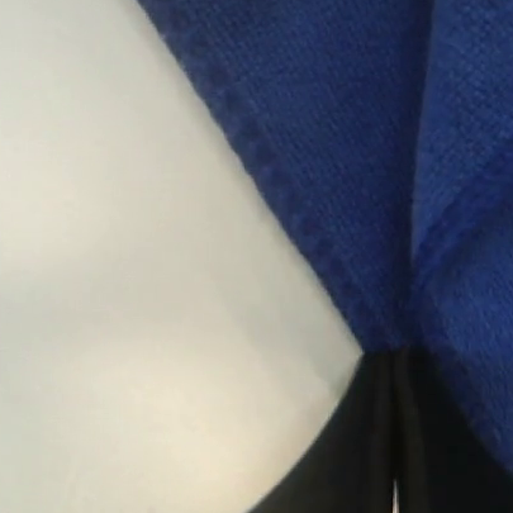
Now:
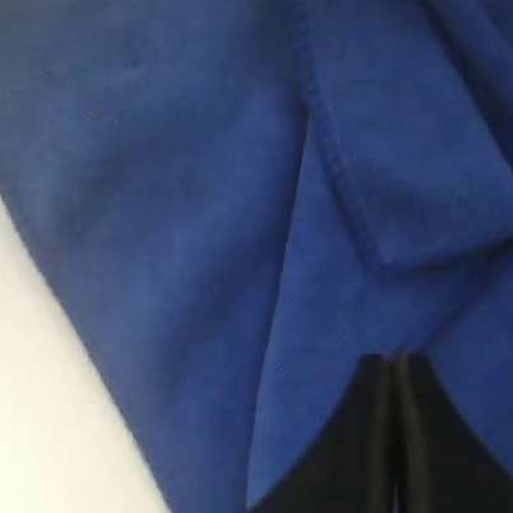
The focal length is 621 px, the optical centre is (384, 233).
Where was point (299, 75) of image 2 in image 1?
out of view
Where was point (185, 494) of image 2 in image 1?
[292, 195]
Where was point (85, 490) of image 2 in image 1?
[104, 182]
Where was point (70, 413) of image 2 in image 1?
[44, 31]
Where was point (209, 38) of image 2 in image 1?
out of view
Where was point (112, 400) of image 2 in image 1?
[125, 8]
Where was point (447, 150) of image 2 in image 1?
out of view
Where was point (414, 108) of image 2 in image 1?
out of view
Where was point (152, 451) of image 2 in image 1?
[221, 112]
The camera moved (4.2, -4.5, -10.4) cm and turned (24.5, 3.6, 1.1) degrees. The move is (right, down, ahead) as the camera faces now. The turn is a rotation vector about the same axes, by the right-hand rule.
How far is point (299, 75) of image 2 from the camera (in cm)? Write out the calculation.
In image 1: out of view, so can't triangulate
Depth ≈ 21.9 cm
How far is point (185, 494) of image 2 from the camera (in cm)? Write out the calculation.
In image 1: (292, 195)
Lens distortion: small
Without the rotation = (292, 195) rotated by (-24.5, -3.6, -1.1) degrees = (245, 475)
Parallax in x = 245 - 185 = 60 px
Pixels from centre = 245 - 384 = -139 px
Depth = (focal length * move right - pixels from centre * move ahead) / parallax = (621 * 4.2 - (-139) * (-10.4)) / 60 = (2608.2 - 1445.6) / 60 = 1162.6 / 60 = 19.4 cm
